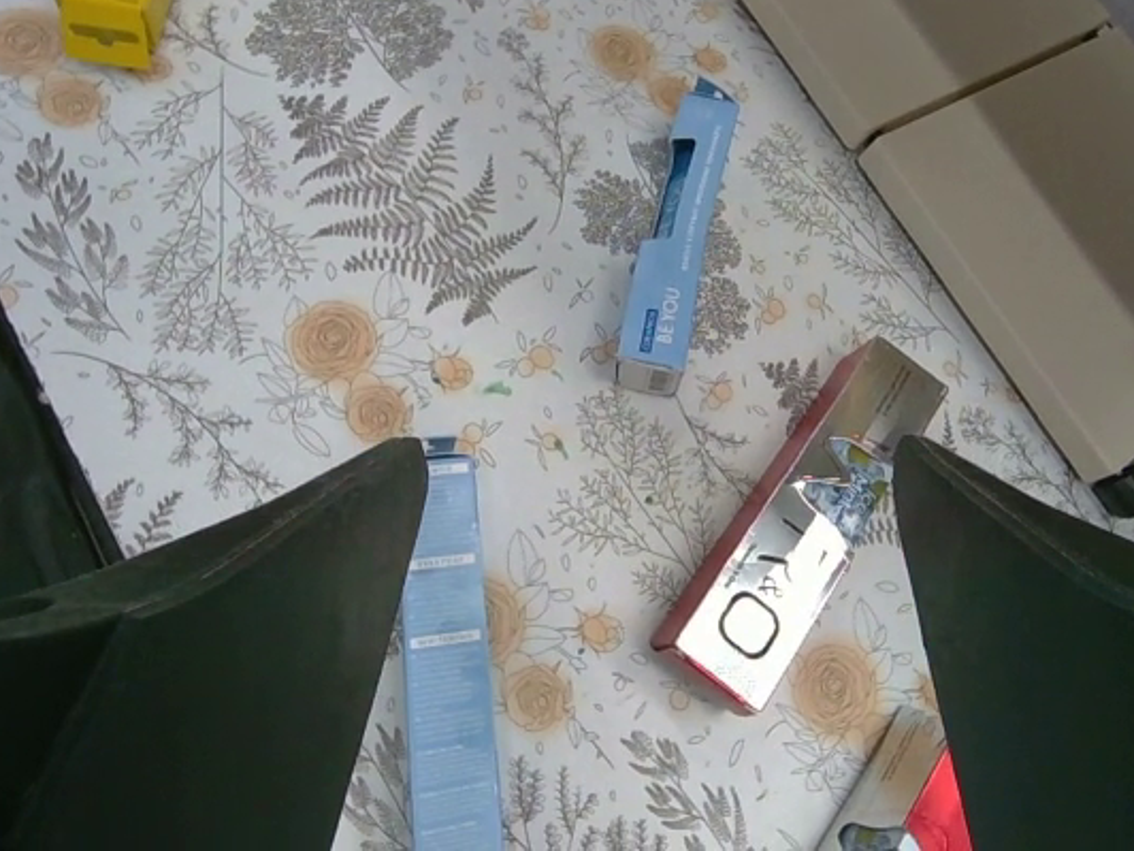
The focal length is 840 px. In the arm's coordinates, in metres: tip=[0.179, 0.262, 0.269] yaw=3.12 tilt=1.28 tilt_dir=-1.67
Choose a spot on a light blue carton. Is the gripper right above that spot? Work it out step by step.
Light blue carton: pixel (659, 308)
Where the gripper would land: (524, 605)
Offset right in the picture ≈ 0.051 m
Offset up in the picture ≈ 0.133 m
Picture right, in the arm's axes = (cos(yaw), sin(yaw)) = (cos(3.12), sin(3.12)) = (-1.000, 0.022)
Picture up, in the arm's axes = (-sin(yaw), cos(yaw)) = (-0.022, -1.000)
Move = offset right * picture right + offset up * picture up = 0.051 * (-1.000, 0.022) + 0.133 * (-0.022, -1.000) = (-0.054, -0.132) m
New position = tip + move = (0.179, 0.262) + (-0.054, -0.132) = (0.125, 0.130) m
Length of the move = sqrt((-0.054)^2 + (-0.132)^2) = 0.143 m
Lined up (within 0.02 m)? 0.143 >= 0.02, so no
